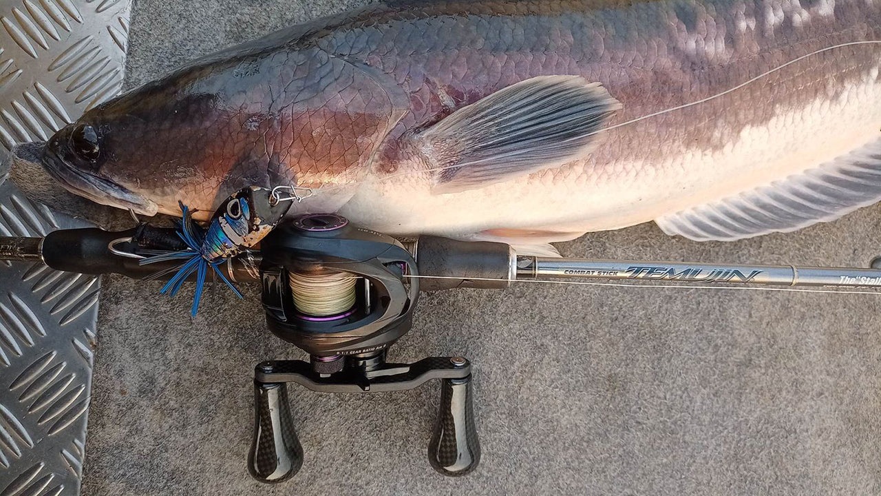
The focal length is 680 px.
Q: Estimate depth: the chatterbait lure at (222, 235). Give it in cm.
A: 29.1
